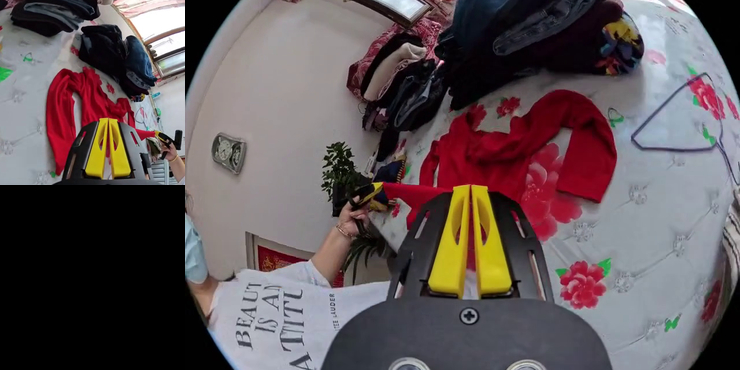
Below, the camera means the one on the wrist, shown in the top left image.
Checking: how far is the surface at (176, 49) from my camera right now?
Somewhere near 1.730 meters.

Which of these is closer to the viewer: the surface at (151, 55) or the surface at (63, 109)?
The surface at (63, 109) sits closer.

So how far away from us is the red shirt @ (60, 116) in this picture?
I'd say 0.307 meters.

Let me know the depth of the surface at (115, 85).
0.740 meters from the camera.

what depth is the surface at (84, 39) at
It's roughly 0.641 meters from the lens.

